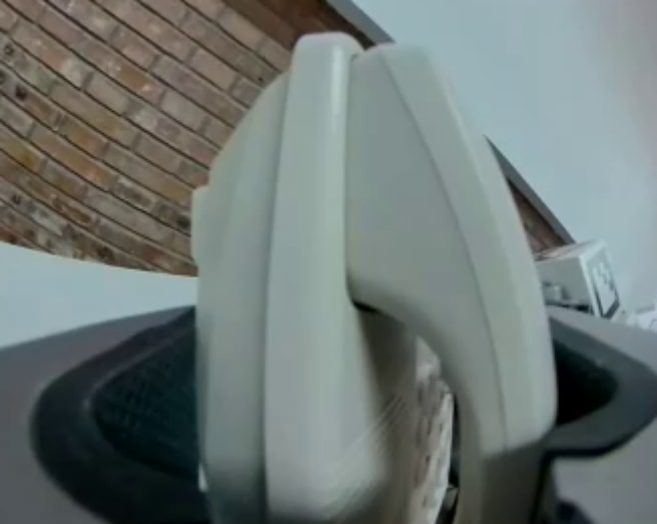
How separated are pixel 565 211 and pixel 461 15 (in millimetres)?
928

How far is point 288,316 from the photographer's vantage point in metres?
0.072

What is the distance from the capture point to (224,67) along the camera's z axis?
1.878 feet

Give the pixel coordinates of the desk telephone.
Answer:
(364,334)

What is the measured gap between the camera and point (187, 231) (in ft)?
2.432

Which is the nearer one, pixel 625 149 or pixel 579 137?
pixel 579 137

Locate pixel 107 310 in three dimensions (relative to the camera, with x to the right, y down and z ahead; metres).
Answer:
(-0.335, 0.091, 0.437)

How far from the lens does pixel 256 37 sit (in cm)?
55.4

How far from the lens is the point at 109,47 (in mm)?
480

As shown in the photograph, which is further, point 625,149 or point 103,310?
point 625,149

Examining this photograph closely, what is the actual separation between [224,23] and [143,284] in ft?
1.862

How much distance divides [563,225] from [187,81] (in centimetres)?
142.7

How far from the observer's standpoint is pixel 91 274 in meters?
0.463

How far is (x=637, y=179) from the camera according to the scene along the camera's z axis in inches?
47.25

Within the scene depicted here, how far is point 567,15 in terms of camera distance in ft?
1.922

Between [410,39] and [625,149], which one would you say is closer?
[410,39]

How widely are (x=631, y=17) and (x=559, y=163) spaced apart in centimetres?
91.4

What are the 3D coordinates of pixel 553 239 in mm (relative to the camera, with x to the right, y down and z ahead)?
(1107, -47, 1292)
